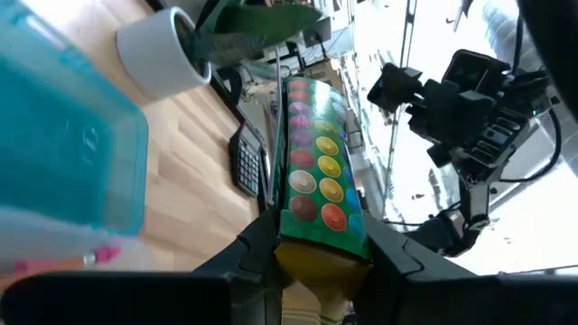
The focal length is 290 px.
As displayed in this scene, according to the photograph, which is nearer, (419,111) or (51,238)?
(51,238)

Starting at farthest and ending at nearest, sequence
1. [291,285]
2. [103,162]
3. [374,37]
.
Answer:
[374,37] → [103,162] → [291,285]

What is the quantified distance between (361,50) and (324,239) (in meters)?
4.060

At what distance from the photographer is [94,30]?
31.3 centimetres

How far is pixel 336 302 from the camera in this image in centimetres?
8.1

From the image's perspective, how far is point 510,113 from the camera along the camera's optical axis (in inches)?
12.19

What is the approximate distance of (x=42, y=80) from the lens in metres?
0.234

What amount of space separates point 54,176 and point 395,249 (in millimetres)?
261

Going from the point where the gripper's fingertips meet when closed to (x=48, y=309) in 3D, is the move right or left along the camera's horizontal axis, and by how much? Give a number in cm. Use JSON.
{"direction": "left", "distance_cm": 3.9}

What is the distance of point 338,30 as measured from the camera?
377.6 centimetres

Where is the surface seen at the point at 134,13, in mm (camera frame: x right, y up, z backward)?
(-216, 210, -398)

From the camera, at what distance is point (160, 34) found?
0.334m

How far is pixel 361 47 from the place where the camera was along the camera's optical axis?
3.731 m

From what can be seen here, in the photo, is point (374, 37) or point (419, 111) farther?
point (374, 37)

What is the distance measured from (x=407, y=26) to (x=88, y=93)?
3.868 metres

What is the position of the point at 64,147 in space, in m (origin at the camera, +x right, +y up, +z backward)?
(-0.187, 0.015, -0.239)

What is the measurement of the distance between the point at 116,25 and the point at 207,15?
113mm

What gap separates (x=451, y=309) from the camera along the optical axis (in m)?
0.045

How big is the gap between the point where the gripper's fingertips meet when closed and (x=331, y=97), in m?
0.051

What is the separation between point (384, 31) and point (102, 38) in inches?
150.87

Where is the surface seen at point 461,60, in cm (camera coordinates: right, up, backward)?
(19.9, 12.2, -33.7)

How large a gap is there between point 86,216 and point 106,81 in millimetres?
119

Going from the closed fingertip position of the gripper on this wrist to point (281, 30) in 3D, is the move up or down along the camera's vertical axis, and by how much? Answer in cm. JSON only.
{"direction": "up", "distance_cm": 15.8}

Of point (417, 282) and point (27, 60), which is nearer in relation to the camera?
point (417, 282)

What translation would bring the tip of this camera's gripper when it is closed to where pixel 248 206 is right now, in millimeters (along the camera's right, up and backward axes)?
(-105, -73, -548)

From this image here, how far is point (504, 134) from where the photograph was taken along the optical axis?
0.308 meters

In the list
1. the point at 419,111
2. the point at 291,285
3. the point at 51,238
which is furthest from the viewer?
the point at 419,111
